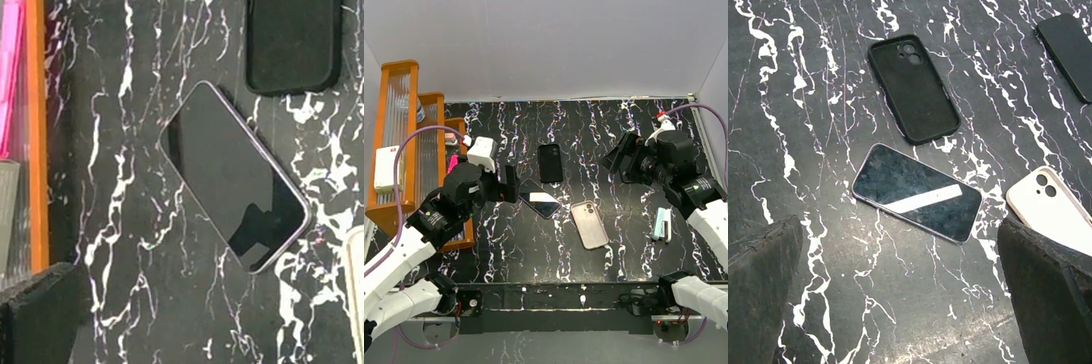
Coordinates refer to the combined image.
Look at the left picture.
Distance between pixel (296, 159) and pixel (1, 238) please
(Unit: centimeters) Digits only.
33.0
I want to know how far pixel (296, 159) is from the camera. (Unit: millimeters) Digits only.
413
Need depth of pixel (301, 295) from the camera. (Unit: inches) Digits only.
15.9
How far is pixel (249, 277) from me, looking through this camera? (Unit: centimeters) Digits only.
43.4
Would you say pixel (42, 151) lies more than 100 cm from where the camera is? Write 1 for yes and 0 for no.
0
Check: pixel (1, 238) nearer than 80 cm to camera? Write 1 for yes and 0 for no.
1
